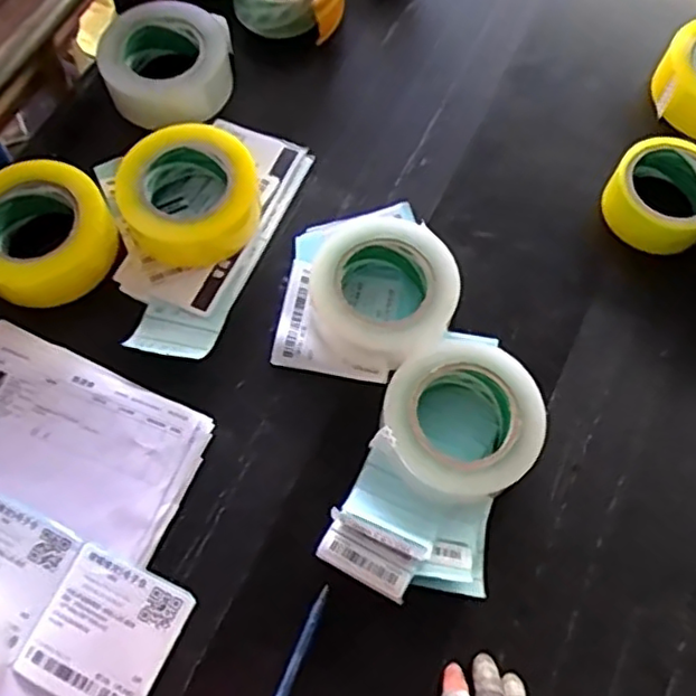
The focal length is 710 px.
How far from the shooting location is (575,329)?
2.051 feet

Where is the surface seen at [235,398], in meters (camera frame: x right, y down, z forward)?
(-0.094, 0.043, 0.593)

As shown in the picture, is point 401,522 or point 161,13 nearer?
point 401,522

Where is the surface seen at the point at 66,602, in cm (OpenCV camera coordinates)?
(-21.2, 19.2, 53.2)

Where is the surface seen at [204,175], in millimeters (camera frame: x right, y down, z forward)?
(-136, -163, 667)

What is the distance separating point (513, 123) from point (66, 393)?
1.631 ft

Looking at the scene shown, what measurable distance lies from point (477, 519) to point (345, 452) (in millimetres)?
117

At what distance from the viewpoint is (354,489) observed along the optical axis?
1.838 feet

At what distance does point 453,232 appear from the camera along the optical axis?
65.8cm

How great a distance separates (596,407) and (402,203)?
9.97 inches

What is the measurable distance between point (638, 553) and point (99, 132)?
62.1cm

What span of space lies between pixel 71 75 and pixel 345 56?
0.269 metres

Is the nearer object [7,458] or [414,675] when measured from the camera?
[414,675]

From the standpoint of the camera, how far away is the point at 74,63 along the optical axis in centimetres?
67.2

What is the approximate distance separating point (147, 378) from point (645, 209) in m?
0.462

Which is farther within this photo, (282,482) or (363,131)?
(363,131)

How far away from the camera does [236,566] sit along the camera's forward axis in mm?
549

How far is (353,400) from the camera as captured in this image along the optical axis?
0.591 metres

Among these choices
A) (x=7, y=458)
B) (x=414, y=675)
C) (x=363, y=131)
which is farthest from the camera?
(x=363, y=131)

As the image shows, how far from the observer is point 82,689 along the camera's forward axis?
0.512 m

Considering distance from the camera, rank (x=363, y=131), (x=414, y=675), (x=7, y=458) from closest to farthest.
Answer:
(x=414, y=675) < (x=7, y=458) < (x=363, y=131)

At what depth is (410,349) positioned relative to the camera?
23.06 inches

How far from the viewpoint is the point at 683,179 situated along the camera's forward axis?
65.8 cm
